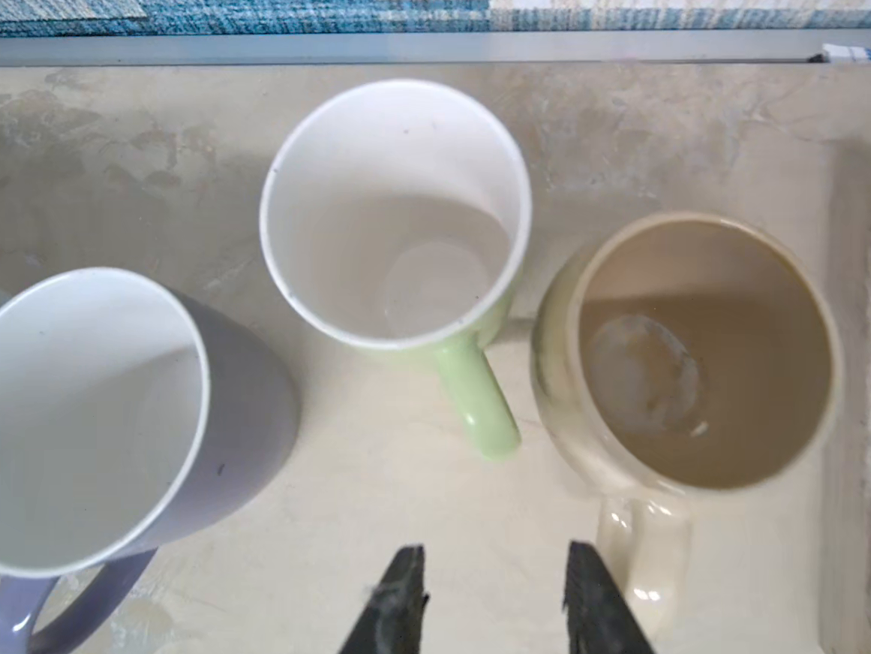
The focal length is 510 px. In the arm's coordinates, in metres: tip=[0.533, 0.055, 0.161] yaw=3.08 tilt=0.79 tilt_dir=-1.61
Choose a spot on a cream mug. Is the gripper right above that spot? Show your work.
Cream mug: at (682, 348)
Where the gripper would land: (499, 517)
Offset right in the image ≈ 0.086 m
Offset up in the image ≈ 0.068 m
Image right, in the arm's axes = (cos(yaw), sin(yaw)) = (cos(3.08), sin(3.08)) = (-0.998, 0.062)
Image up, in the arm's axes = (-sin(yaw), cos(yaw)) = (-0.062, -0.998)
Move = offset right × image right + offset up × image up = 0.086 × (-0.998, 0.062) + 0.068 × (-0.062, -0.998) = (-0.090, -0.063) m
New position = tip + move = (0.533, 0.055) + (-0.090, -0.063) = (0.443, -0.008) m
Distance to move = √((-0.090)² + (-0.063)²) = 0.110 m
Lined up (within 0.02 m)? 0.110 ≥ 0.02, so no
